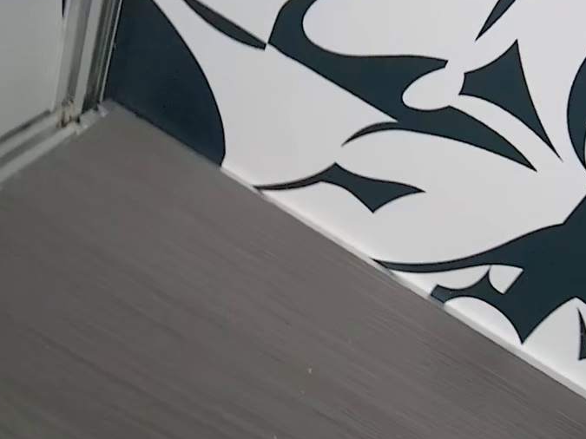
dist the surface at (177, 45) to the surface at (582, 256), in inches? Going straight from the surface at (177, 45) to the surface at (582, 256) covers 17.7 inches.
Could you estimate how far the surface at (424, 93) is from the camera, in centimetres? The z-distance from the camera to the surface at (424, 93) is 54.2 centimetres.
